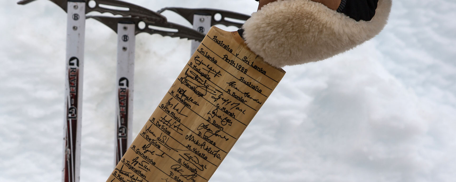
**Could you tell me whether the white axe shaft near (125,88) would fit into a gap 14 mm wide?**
no

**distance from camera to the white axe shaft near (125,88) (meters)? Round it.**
1.40

